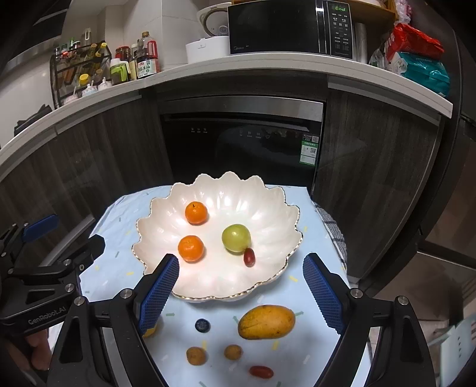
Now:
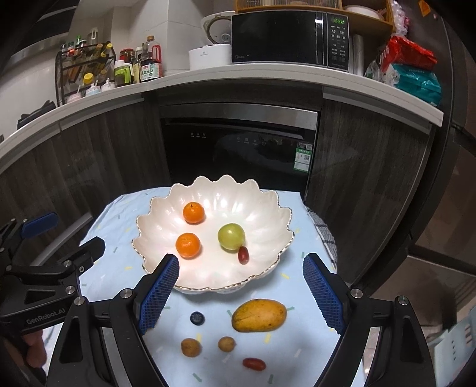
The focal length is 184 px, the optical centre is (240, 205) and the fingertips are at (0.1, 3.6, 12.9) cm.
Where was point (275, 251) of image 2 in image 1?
[283, 254]
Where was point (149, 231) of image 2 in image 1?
[149, 235]
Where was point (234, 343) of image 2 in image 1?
[241, 351]
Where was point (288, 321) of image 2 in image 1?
[297, 327]
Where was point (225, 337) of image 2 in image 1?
[231, 345]
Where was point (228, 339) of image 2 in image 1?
[234, 348]
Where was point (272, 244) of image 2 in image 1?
[280, 245]
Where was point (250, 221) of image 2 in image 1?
[256, 220]
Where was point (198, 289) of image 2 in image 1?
[202, 298]
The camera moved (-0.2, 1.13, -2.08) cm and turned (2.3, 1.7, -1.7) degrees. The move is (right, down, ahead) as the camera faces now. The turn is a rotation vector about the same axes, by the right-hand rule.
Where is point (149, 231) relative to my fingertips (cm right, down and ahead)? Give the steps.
Same point in image 1: (149, 235)
Lens distortion: too large to triangulate
Depth ≈ 31.9 cm
Right of the camera ≈ -17.6 cm
Down from the camera ≈ 5.1 cm
Offset = (right, down, depth) - fingertips = (-17.6, 5.1, 31.9) - (0.1, 3.6, 12.9) = (-17.7, 1.5, 19.0) cm
If I closed now, would that point be between the fingertips? no
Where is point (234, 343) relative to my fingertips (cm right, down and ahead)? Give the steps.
Same point in image 1: (241, 351)
Lens distortion: too large to triangulate
Depth ≈ 19.3 cm
Right of the camera ≈ -0.8 cm
Down from the camera ≈ 18.3 cm
Offset = (right, down, depth) - fingertips = (-0.8, 18.3, 19.3) - (0.1, 3.6, 12.9) = (-0.9, 14.7, 6.4) cm
If I closed now, would that point be between the fingertips? no
